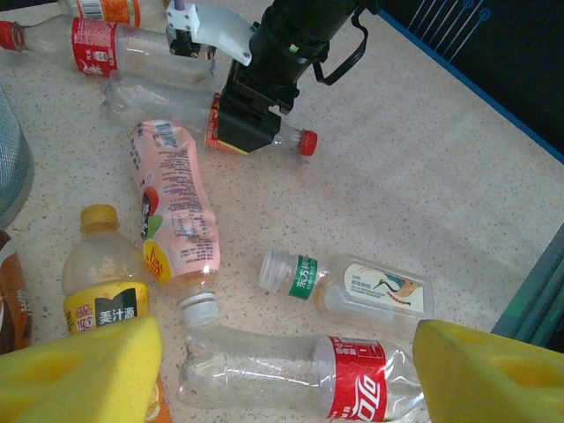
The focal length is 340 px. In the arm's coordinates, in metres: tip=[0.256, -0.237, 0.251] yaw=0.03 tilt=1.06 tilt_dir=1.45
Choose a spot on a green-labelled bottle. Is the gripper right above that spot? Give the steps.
Green-labelled bottle: at (352, 284)
Spot straight below the gripper: (221, 394)
Error right in the image ≈ 0.106 m
Error up in the image ≈ 0.089 m
Image right, in the arm's axes = (cos(yaw), sin(yaw)) = (cos(0.03), sin(0.03)) = (1.000, 0.030)
Image up, in the arm's axes = (-sin(yaw), cos(yaw)) = (-0.030, 1.000)
Move = error right · image right + error up · image up = 0.106 · (1.000, 0.030) + 0.089 · (-0.030, 1.000) = (0.103, 0.092) m
Target = tip + move = (0.256, -0.237) + (0.103, 0.092) = (0.359, -0.145) m
Length of the move = √(0.103² + 0.092²) = 0.138 m
Lined up (within 0.02 m)? 0.138 ≥ 0.02, so no
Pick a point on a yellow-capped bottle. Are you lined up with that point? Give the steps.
Yellow-capped bottle: at (104, 282)
Spot straight below the gripper: (221, 394)
Error right in the image ≈ -0.097 m
Error up in the image ≈ 0.071 m
Image right, in the arm's axes = (cos(yaw), sin(yaw)) = (cos(0.03), sin(0.03)) = (1.000, 0.030)
Image up, in the arm's axes = (-sin(yaw), cos(yaw)) = (-0.030, 1.000)
Move = error right · image right + error up · image up = -0.097 · (1.000, 0.030) + 0.071 · (-0.030, 1.000) = (-0.099, 0.068) m
Target = tip + move = (0.256, -0.237) + (-0.099, 0.068) = (0.157, -0.169) m
Length of the move = √((-0.099)² + 0.068²) = 0.120 m
Lined up (within 0.02 m)? 0.120 ≥ 0.02, so no
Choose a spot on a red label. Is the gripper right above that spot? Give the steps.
Red label: at (358, 379)
Spot straight below the gripper: (221, 394)
Error right in the image ≈ 0.102 m
Error up in the image ≈ 0.012 m
Image right, in the arm's axes = (cos(yaw), sin(yaw)) = (cos(0.03), sin(0.03)) = (1.000, 0.030)
Image up, in the arm's axes = (-sin(yaw), cos(yaw)) = (-0.030, 1.000)
Move = error right · image right + error up · image up = 0.102 · (1.000, 0.030) + 0.012 · (-0.030, 1.000) = (0.102, 0.015) m
Target = tip + move = (0.256, -0.237) + (0.102, 0.015) = (0.358, -0.222) m
Length of the move = √(0.102² + 0.015²) = 0.103 m
Lined up (within 0.02 m)? 0.103 ≥ 0.02, so no
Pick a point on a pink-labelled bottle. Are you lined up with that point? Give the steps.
Pink-labelled bottle: at (176, 203)
Spot straight below the gripper: (221, 394)
Error right in the image ≈ -0.056 m
Error up in the image ≈ 0.146 m
Image right, in the arm's axes = (cos(yaw), sin(yaw)) = (cos(0.03), sin(0.03)) = (1.000, 0.030)
Image up, in the arm's axes = (-sin(yaw), cos(yaw)) = (-0.030, 1.000)
Move = error right · image right + error up · image up = -0.056 · (1.000, 0.030) + 0.146 · (-0.030, 1.000) = (-0.060, 0.144) m
Target = tip + move = (0.256, -0.237) + (-0.060, 0.144) = (0.196, -0.093) m
Length of the move = √((-0.060)² + 0.144²) = 0.156 m
Lined up (within 0.02 m)? 0.156 ≥ 0.02, so no
